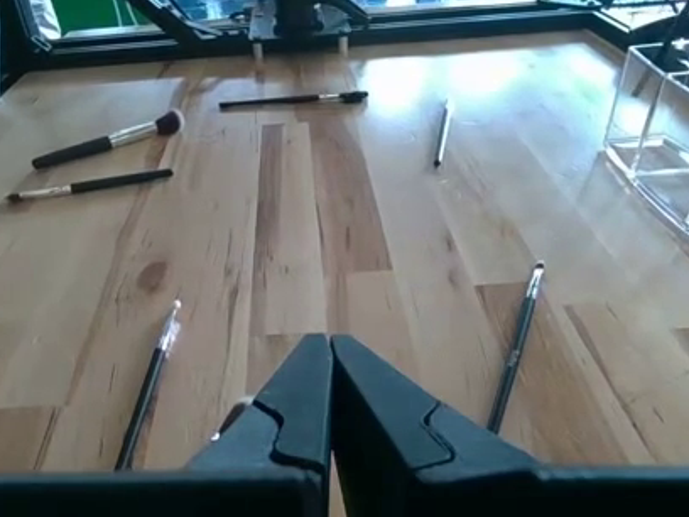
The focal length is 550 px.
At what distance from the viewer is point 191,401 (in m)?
0.267

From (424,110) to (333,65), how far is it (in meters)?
0.164

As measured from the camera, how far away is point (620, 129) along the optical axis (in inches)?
19.66

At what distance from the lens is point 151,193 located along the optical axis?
0.425 m

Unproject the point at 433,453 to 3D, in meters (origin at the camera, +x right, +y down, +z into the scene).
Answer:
(0.010, 0.022, 0.063)

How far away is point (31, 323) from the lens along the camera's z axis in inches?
12.20

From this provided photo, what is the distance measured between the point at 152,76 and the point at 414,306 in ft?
1.579

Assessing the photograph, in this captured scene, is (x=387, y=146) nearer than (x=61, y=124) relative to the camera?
Yes

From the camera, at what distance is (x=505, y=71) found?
615 millimetres

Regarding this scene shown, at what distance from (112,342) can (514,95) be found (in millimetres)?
450

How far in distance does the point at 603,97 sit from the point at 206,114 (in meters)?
0.386

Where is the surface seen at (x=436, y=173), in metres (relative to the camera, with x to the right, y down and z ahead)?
(0.071, -0.067, 0.445)

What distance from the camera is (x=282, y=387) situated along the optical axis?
0.079 metres

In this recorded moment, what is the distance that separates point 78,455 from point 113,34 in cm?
64.0

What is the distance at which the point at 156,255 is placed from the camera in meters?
0.361

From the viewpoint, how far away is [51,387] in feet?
0.894

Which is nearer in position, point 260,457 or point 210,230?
point 260,457

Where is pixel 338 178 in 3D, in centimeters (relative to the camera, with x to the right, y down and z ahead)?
(-0.6, -6.4, 44.0)

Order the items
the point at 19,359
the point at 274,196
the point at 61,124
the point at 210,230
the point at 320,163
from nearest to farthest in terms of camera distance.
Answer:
the point at 19,359
the point at 210,230
the point at 274,196
the point at 320,163
the point at 61,124

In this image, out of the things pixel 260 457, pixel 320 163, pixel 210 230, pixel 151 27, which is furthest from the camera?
pixel 151 27

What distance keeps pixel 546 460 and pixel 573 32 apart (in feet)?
2.044

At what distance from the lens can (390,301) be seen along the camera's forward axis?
0.326 metres

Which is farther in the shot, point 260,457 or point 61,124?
point 61,124
